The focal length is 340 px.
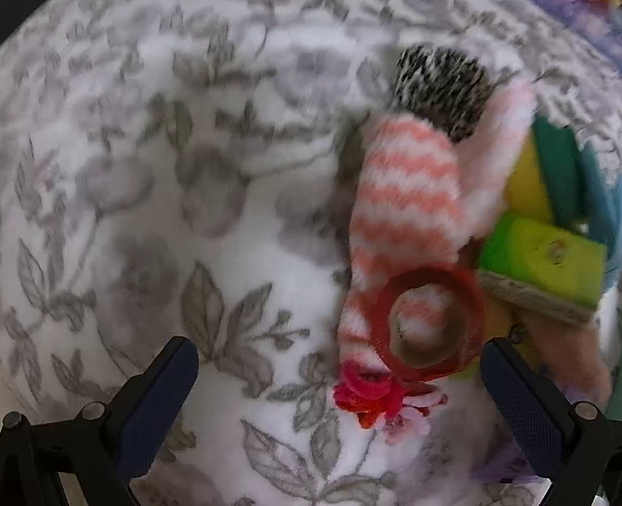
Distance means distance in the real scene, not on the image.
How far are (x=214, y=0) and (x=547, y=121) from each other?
1.028ft

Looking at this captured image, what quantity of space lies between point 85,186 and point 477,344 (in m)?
0.259

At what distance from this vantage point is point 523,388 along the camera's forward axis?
0.074 m

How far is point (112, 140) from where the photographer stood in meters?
0.207

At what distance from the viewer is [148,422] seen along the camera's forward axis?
73 millimetres

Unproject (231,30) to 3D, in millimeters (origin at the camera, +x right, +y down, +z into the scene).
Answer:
(-73, -190, 236)

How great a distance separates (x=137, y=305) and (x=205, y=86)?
0.529 ft

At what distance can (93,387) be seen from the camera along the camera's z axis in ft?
0.537

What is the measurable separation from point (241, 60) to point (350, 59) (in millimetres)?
86

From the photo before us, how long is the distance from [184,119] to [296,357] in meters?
0.175

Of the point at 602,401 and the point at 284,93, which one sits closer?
the point at 602,401

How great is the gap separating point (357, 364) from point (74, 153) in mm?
249

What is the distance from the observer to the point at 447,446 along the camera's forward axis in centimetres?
16.0

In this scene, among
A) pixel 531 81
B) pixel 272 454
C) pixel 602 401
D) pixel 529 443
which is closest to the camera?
pixel 529 443

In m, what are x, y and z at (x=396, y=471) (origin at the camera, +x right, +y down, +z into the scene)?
(0.046, 0.126, 0.157)

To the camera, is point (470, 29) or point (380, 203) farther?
point (470, 29)

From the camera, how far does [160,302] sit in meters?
0.180

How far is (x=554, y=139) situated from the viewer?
15.1 centimetres

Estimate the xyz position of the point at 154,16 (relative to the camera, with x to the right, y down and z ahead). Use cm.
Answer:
(-16.4, -23.4, 24.7)

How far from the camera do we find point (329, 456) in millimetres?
159

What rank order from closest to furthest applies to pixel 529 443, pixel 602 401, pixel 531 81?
pixel 529 443, pixel 602 401, pixel 531 81

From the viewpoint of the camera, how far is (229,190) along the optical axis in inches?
7.80

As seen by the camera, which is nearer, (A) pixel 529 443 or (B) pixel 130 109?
(A) pixel 529 443
